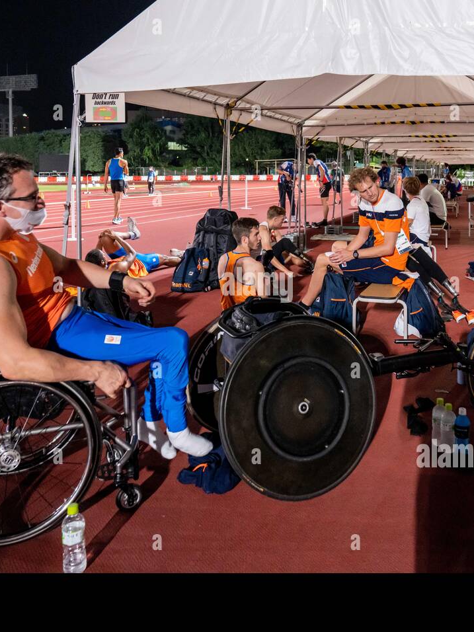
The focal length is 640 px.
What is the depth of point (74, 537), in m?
2.670
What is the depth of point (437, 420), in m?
4.102
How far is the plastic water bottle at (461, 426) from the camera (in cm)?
383.8
